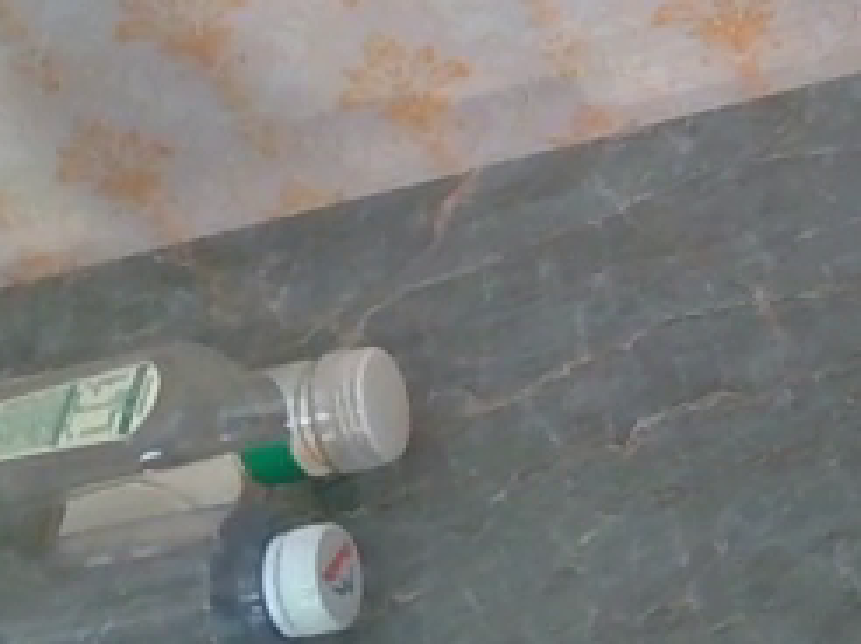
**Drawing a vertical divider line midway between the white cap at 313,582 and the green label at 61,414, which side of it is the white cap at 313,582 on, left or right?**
right

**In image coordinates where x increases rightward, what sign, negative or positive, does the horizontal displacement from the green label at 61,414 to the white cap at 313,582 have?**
positive

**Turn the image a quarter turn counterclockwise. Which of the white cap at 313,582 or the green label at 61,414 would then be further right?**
the white cap

